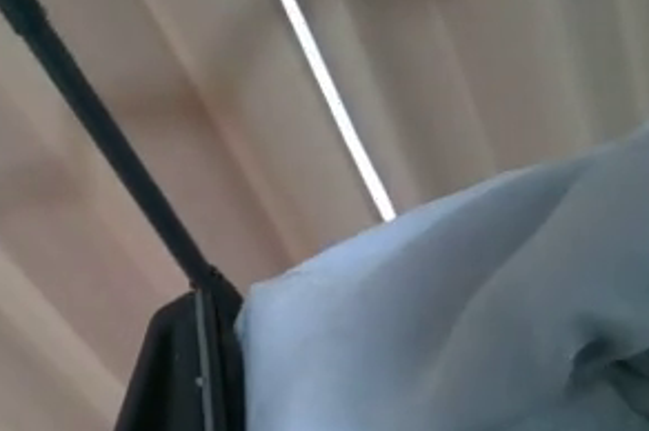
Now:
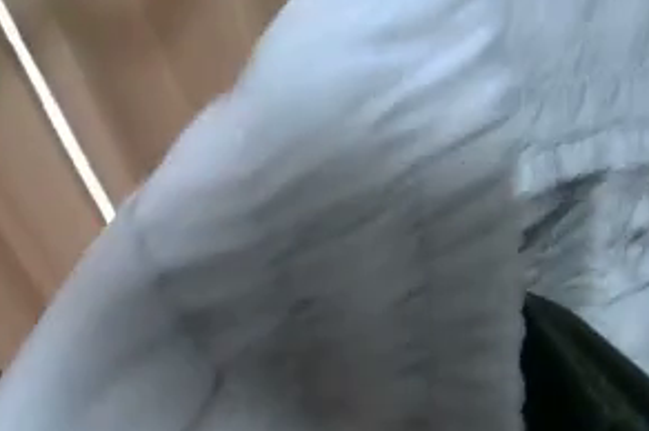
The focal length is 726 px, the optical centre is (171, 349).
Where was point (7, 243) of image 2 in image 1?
[261, 202]
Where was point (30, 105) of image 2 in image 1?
[295, 61]
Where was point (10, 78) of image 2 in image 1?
[277, 35]
